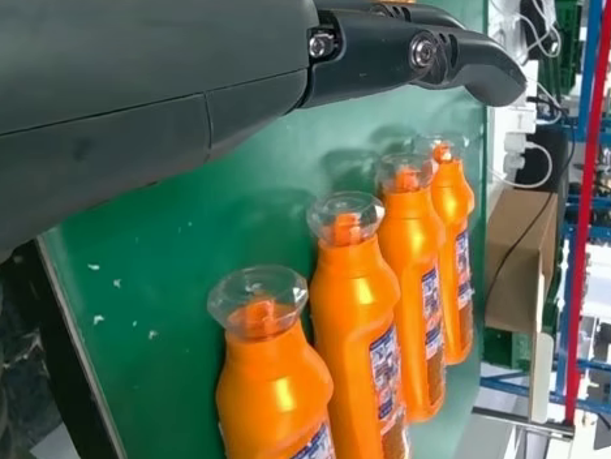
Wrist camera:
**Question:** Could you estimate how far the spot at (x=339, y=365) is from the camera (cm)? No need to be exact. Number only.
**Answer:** 45

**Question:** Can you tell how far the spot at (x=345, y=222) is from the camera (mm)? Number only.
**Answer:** 425

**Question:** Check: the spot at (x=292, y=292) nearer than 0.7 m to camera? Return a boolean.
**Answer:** True

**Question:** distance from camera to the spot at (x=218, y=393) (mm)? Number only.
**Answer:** 375

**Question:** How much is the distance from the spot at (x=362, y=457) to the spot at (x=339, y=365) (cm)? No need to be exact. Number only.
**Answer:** 9

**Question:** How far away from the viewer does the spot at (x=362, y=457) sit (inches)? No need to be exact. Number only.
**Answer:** 19

